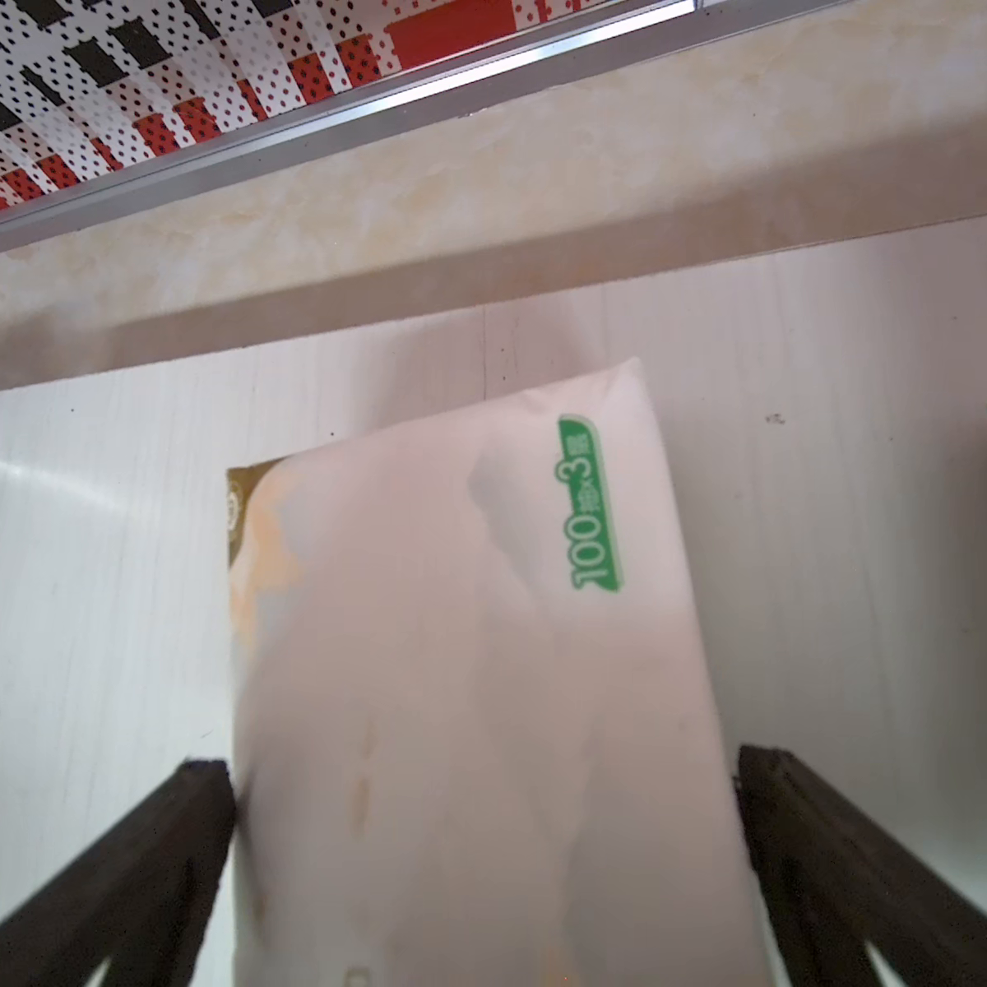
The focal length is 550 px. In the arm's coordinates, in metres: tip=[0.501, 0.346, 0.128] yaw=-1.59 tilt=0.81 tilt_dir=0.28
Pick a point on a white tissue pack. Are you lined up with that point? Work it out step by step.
White tissue pack: pixel (455, 641)
Where the gripper would land if lowered straight down: (482, 801)
Error right in the picture ~ 0.001 m
Error up in the picture ~ 0.025 m
Picture right, in the arm's axes = (cos(yaw), sin(yaw)) = (cos(-1.59), sin(-1.59)) = (-0.019, -1.000)
Picture up, in the arm's axes = (-sin(yaw), cos(yaw)) = (1.000, -0.019)
Move = error right * picture right + error up * picture up = 0.001 * (-0.019, -1.000) + 0.025 * (1.000, -0.019) = (0.025, -0.001) m
New position = tip + move = (0.501, 0.346) + (0.025, -0.001) = (0.526, 0.345) m
Length of the move = sqrt(0.025**2 + (-0.001)**2) = 0.025 m
Lined up (within 0.02 m)? 0.025 >= 0.02, so no
